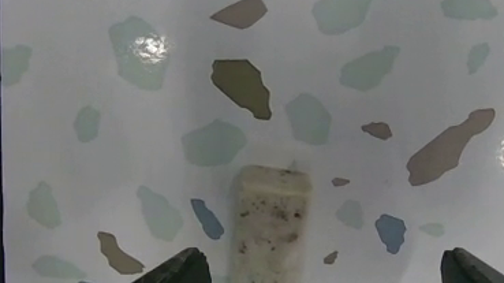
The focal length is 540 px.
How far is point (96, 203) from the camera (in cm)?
16.4
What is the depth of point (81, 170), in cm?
15.7
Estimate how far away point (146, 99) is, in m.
0.146
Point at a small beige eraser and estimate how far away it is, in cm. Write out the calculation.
Pixel: (267, 244)
Edges: (231, 243), (302, 248)
Span in the image = √((302 − 231)² + (248 − 243)²) = 71 px
True span ≈ 2.1 cm
Distance = focal length × true span / span in the image = 540 × 2.1 / 71 = 16.0 cm
